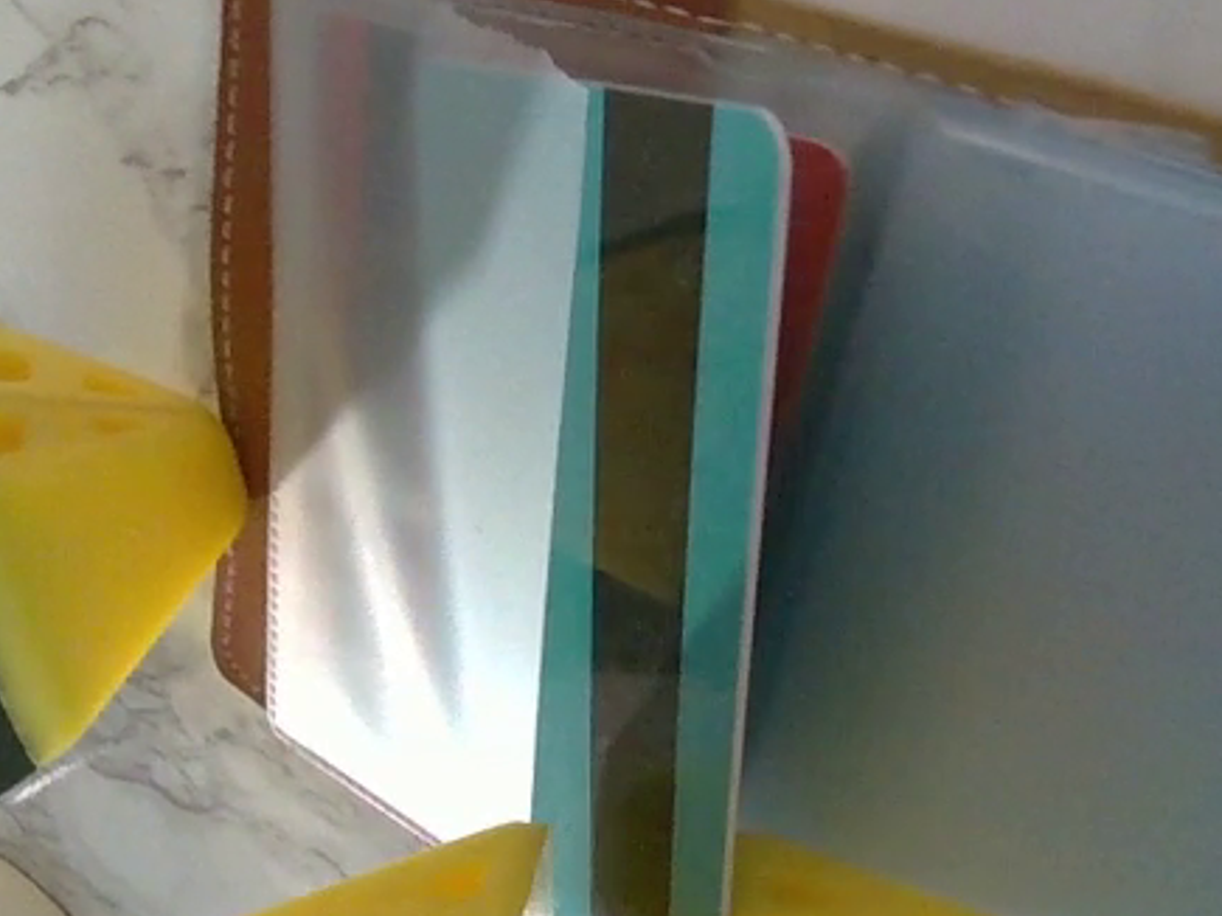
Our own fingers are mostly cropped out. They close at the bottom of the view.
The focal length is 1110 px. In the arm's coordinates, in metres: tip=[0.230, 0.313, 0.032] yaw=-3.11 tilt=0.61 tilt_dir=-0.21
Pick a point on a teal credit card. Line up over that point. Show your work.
Teal credit card: at (650, 476)
Going straight down, the gripper lands at: (627, 882)
Error right in the picture ≈ 0.000 m
Error up in the picture ≈ 0.035 m
Picture right, in the arm's axes = (cos(yaw), sin(yaw)) = (cos(-3.11), sin(-3.11)) = (-1.000, -0.032)
Picture up, in the arm's axes = (-sin(yaw), cos(yaw)) = (0.032, -1.000)
Move = error right × picture right + error up × picture up = 0.000 × (-1.000, -0.032) + 0.035 × (0.032, -1.000) = (0.001, -0.035) m
Target = tip + move = (0.230, 0.313) + (0.001, -0.035) = (0.231, 0.278) m
Length of the move = √(0.001² + (-0.035)²) = 0.035 m
Lined up before moving (within 0.02 m)? 0.035 ≥ 0.02, so no
